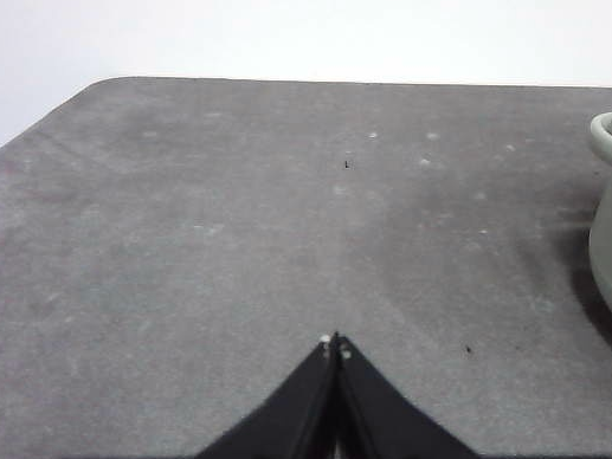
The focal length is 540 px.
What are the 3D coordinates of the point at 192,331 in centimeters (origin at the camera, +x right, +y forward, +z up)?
(-6.5, 31.3, -5.9)

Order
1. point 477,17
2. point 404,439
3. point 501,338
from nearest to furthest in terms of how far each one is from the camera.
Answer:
1. point 404,439
2. point 501,338
3. point 477,17

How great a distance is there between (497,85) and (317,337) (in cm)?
55.1

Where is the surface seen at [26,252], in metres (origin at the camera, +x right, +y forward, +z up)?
(-0.195, 0.390, -0.016)

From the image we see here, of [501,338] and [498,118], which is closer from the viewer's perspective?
[501,338]

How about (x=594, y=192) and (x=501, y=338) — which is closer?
(x=501, y=338)

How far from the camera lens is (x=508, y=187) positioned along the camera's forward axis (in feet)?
1.529

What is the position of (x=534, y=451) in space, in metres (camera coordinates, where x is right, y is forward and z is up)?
(0.104, 0.238, -0.101)

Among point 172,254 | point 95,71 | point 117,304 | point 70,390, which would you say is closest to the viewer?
point 70,390

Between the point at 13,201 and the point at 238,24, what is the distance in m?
0.397

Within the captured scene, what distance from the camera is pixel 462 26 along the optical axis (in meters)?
0.703

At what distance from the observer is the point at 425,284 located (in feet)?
1.137

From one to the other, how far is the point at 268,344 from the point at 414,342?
83 millimetres

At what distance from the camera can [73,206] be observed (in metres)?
0.449

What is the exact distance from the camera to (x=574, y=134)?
1.876 ft

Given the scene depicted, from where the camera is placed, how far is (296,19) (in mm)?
718

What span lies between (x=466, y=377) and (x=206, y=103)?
50.1 centimetres

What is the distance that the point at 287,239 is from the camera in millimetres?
397

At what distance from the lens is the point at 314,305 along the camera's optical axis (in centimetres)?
33.0

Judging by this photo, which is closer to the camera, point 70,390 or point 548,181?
point 70,390

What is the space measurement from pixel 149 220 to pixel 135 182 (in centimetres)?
7.5

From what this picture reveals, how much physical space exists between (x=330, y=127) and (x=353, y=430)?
0.526 metres

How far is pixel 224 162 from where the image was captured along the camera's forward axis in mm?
519
